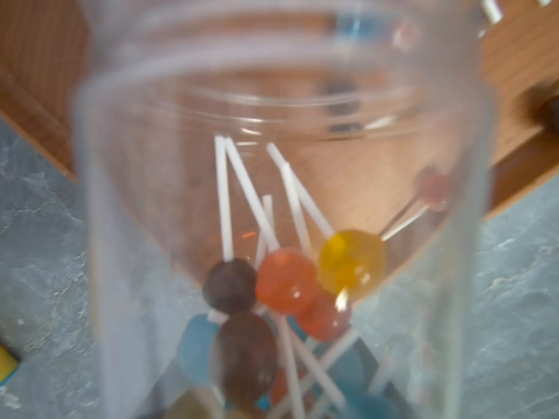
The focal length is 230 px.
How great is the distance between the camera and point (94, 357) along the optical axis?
0.563 ft

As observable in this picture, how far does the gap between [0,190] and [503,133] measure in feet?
0.840

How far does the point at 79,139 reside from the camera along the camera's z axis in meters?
0.114

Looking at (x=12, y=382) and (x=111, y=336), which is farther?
(x=12, y=382)

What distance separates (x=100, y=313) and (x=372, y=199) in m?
0.183

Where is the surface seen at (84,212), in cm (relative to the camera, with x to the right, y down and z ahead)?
(-11.3, 0.2, 13.0)

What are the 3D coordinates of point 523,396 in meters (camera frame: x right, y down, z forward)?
(0.149, 0.107, 0.153)

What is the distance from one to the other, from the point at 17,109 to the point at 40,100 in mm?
14

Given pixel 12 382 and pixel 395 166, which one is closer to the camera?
pixel 395 166

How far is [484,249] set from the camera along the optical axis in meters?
0.122

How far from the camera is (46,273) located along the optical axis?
0.484 feet

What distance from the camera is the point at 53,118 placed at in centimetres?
10.9

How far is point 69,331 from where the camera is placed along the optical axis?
165mm

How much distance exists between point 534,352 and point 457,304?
56 mm

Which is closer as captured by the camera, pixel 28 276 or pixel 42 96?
pixel 42 96

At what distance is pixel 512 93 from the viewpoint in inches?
3.73

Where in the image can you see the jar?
[278,145]

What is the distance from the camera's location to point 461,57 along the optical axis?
0.093m
